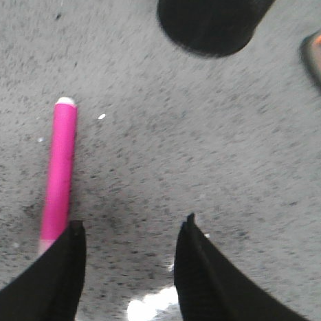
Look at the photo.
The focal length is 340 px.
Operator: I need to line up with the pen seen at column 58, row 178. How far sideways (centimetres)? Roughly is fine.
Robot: From here, 5 centimetres to the left.
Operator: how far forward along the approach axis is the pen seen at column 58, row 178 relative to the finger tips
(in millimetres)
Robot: Close to 110 millimetres.
